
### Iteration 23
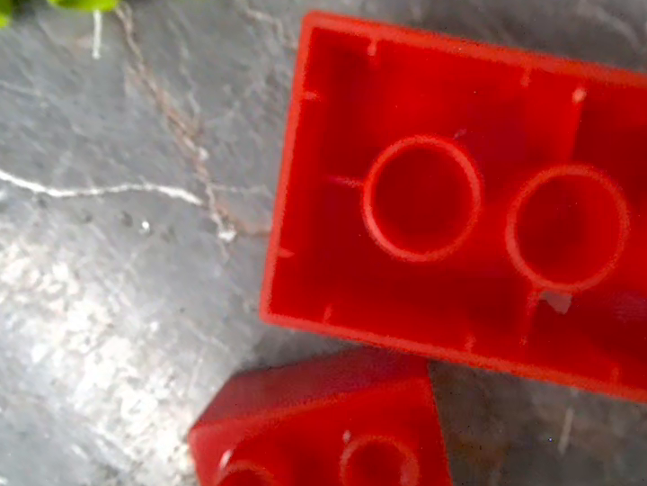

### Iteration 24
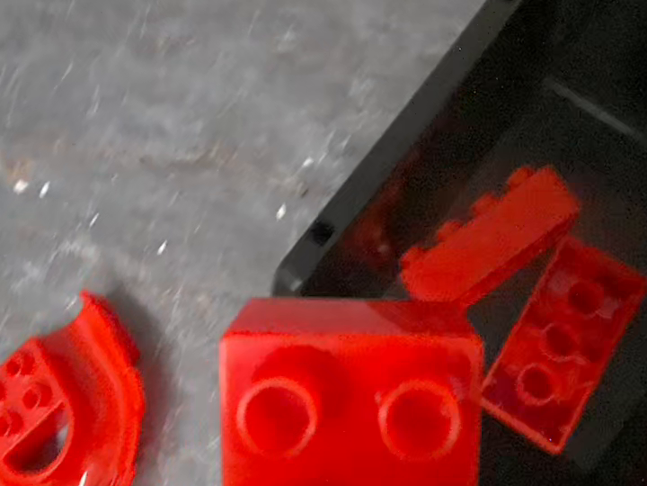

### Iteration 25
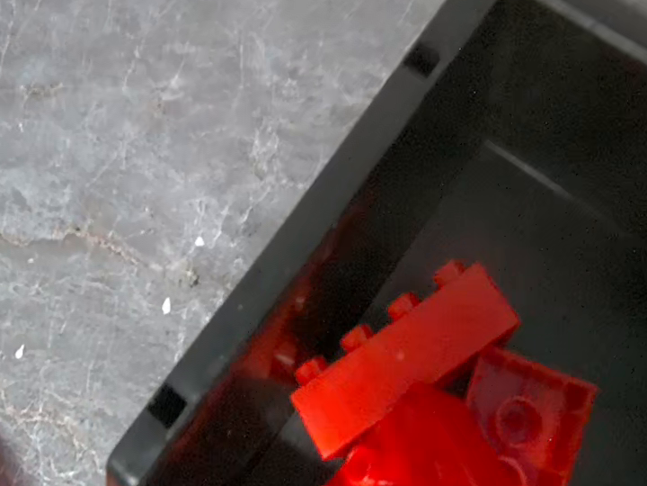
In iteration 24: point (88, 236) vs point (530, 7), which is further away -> point (88, 236)
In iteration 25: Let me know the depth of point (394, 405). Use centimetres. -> 15.7
